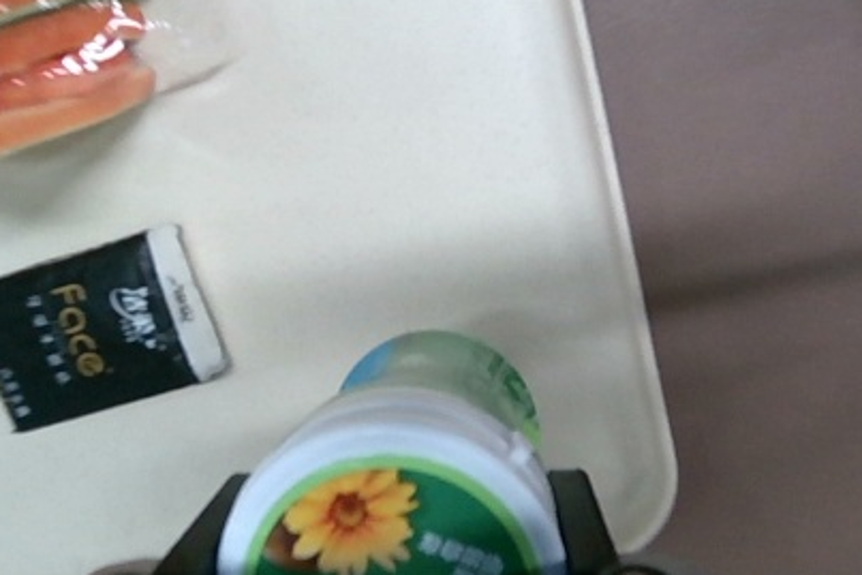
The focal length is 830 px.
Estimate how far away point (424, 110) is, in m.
0.277
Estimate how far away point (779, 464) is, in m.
0.282
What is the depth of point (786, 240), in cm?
27.1
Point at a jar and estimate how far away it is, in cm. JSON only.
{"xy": [398, 563], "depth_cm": 12.3}
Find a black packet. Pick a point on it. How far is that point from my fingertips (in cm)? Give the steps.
Where the fingertips would meet: at (413, 502), depth ~ 15.5 cm
Black packet: at (93, 328), depth ~ 27.0 cm
Forward = object depth - fingertip depth = 27.0 - 15.5 = 11.5 cm
Right of the fingertips ~ -11.2 cm
Down from the fingertips ~ -1.8 cm
Total distance = sqrt(forward**2 + right**2 + down**2) = sqrt(11.5**2 + (-11.2)**2 + (-1.8)**2) = 16.2 cm
